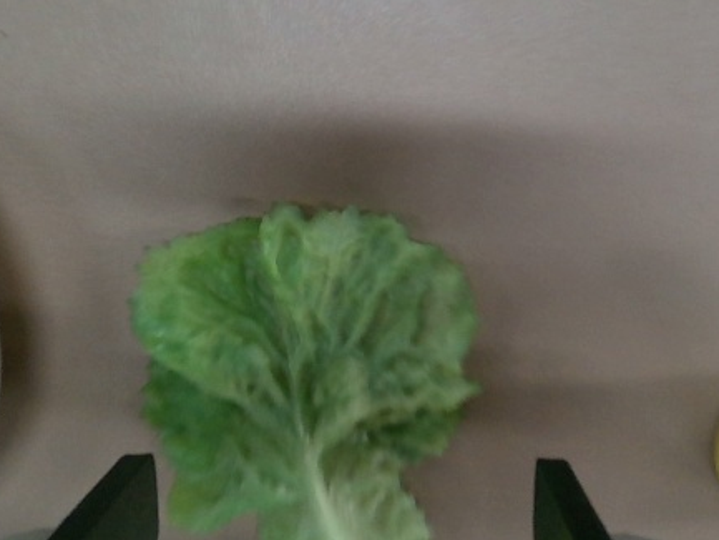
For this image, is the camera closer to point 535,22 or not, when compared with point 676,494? Yes
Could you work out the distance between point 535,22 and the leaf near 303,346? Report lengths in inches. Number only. 5.1
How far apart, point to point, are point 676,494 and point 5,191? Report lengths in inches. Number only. 10.5
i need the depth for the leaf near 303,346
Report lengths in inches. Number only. 8.5
